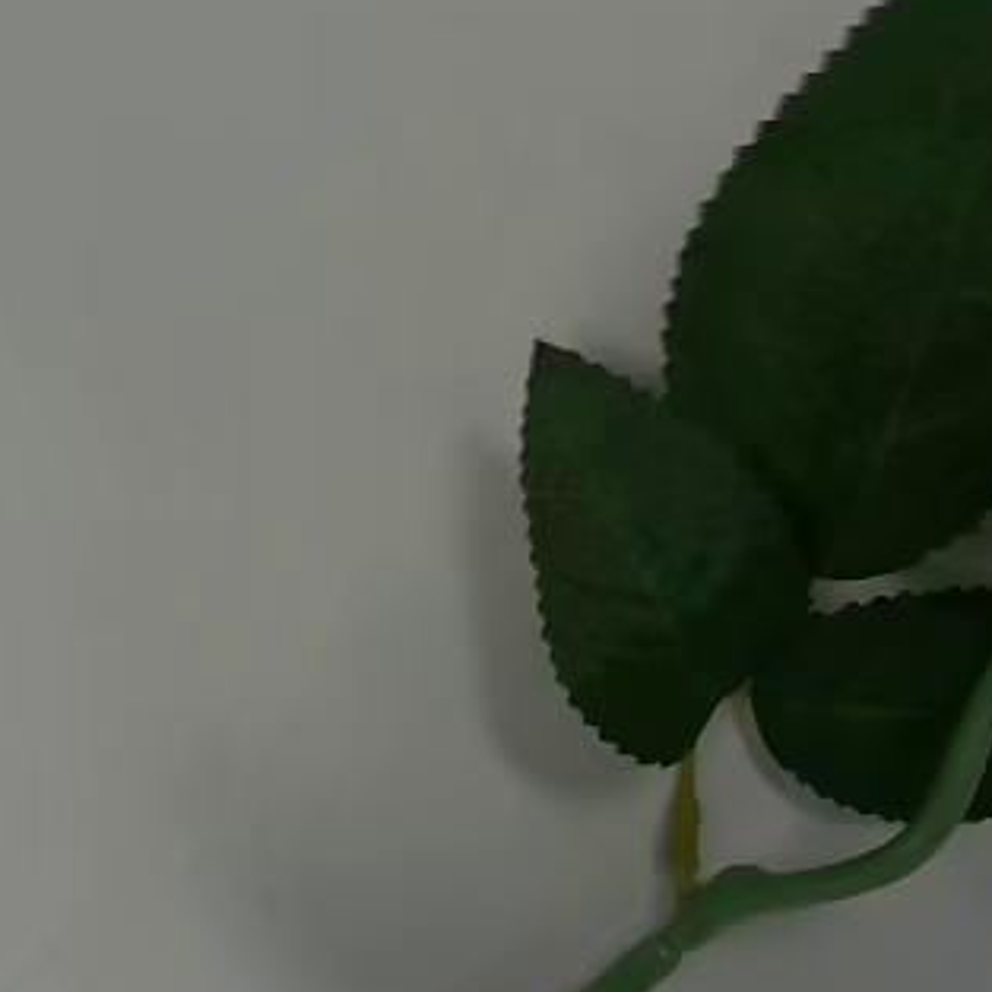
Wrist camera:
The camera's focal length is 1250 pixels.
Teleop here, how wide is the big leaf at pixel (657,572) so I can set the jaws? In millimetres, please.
40

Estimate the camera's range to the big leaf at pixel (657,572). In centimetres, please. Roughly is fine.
15

